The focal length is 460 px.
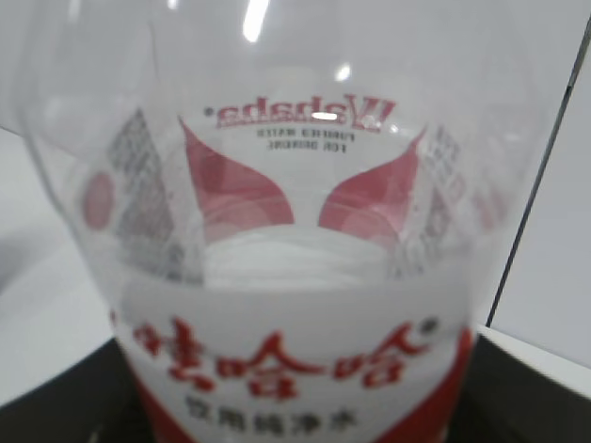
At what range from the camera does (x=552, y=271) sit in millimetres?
359

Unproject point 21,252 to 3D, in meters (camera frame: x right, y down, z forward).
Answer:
(-0.284, 0.032, 0.486)

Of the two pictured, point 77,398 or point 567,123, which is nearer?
point 77,398

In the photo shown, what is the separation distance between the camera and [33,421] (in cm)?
6.2

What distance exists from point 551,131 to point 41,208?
0.537 m

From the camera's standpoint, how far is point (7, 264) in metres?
0.468

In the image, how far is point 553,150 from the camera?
0.320 metres

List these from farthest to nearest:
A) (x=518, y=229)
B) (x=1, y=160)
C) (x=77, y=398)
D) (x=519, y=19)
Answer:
(x=1, y=160) → (x=518, y=229) → (x=519, y=19) → (x=77, y=398)

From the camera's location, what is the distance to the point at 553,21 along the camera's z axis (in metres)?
0.285

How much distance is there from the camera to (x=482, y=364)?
7.7 cm

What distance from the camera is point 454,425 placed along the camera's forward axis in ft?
0.231

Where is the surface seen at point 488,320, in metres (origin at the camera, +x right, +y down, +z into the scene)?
(0.170, 0.087, 0.412)

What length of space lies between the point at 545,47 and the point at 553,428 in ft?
0.987

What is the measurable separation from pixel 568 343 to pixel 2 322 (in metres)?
0.473

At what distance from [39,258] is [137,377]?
0.469m

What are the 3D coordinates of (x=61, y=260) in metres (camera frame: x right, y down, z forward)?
(-0.238, 0.039, 0.478)

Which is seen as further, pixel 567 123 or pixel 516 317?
pixel 516 317

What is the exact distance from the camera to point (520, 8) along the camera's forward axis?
11.41 inches

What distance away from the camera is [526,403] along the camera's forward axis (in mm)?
66

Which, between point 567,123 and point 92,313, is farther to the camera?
point 92,313

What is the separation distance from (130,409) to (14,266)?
1.559 ft

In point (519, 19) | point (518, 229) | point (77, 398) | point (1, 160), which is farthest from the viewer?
point (1, 160)

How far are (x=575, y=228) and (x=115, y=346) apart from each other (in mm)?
344
